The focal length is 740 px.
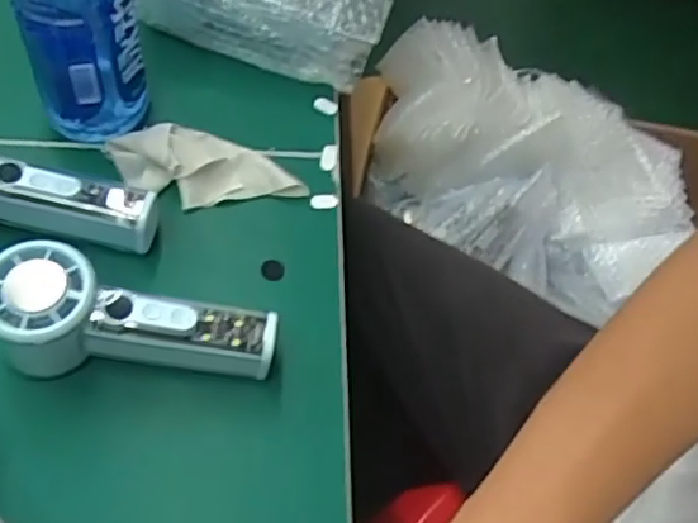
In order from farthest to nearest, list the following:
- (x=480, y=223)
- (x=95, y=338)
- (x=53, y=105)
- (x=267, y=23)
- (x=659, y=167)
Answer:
(x=659, y=167), (x=480, y=223), (x=267, y=23), (x=53, y=105), (x=95, y=338)

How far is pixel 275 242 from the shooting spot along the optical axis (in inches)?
18.79

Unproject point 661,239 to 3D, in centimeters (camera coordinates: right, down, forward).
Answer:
(36.9, -2.7, 89.8)

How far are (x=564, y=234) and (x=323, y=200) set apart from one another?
0.52 metres

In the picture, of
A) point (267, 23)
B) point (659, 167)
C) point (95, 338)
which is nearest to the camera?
point (95, 338)

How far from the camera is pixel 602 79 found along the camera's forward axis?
187.2cm

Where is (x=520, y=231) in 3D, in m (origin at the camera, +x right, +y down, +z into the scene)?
(0.192, -0.035, 0.845)

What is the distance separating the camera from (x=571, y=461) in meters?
0.33

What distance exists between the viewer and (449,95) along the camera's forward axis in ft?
2.94

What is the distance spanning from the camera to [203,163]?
47.8 cm

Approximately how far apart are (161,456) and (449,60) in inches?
26.46

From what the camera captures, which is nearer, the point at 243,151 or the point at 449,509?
the point at 243,151

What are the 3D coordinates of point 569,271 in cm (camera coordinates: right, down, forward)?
(26.7, 1.1, 91.8)

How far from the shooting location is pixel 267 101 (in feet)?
1.72

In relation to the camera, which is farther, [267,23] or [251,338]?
[267,23]

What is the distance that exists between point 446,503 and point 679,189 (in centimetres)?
52.7

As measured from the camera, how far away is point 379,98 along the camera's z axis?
1062 mm

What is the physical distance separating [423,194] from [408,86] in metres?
0.16

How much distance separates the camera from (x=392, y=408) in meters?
0.59

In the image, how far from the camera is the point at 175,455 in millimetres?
412

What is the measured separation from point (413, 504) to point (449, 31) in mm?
561

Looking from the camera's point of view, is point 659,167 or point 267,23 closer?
point 267,23

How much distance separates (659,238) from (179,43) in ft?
2.05
